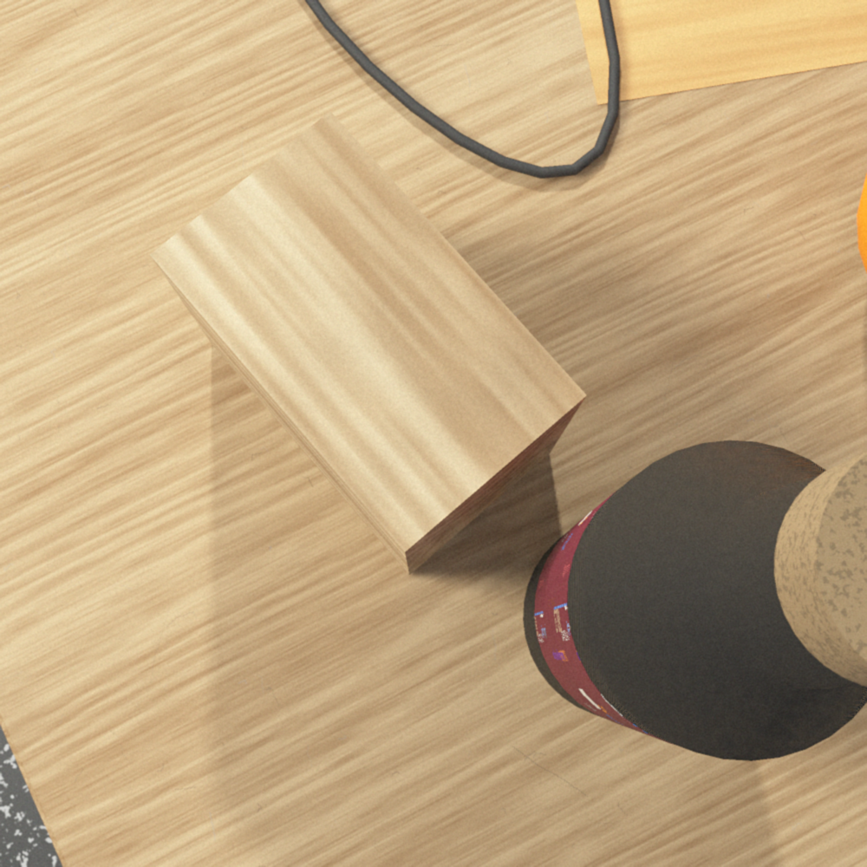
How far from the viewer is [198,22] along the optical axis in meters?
0.399

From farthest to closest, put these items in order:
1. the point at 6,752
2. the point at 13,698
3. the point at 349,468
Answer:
the point at 6,752
the point at 13,698
the point at 349,468

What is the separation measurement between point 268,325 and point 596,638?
11.5cm

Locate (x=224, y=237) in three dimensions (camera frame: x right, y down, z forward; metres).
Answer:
(-0.050, -0.047, 0.296)

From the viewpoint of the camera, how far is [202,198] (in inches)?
15.30

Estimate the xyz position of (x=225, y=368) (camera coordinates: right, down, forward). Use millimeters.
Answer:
(-64, -20, 379)

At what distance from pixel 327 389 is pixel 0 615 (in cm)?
14.4

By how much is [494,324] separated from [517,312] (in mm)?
92

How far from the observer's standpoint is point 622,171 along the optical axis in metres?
0.391

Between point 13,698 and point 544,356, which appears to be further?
point 13,698

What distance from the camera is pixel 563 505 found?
1.222ft

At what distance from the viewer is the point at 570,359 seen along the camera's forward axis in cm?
38.0

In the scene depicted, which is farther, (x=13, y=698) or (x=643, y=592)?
(x=13, y=698)

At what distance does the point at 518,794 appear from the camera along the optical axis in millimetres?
357

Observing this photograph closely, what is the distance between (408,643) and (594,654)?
0.470ft

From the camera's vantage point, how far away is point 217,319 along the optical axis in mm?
292

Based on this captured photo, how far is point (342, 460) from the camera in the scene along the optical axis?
286 millimetres
